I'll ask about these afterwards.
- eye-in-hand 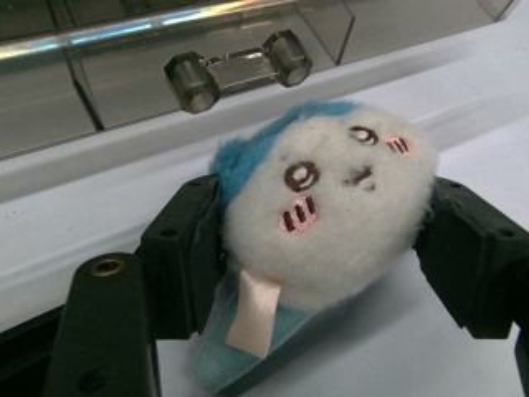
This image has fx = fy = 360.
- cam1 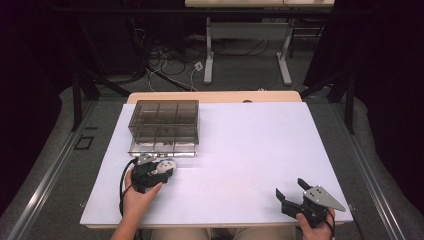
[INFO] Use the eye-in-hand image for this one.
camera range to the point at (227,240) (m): 0.080
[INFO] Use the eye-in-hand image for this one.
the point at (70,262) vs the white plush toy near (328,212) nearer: white plush toy near (328,212)
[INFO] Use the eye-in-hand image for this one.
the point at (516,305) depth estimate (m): 0.066
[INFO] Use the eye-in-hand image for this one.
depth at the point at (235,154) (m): 0.090
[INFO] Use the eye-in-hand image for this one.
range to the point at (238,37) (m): 0.086
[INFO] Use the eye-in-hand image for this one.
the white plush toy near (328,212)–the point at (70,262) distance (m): 0.081
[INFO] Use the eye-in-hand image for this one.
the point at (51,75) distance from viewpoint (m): 0.076
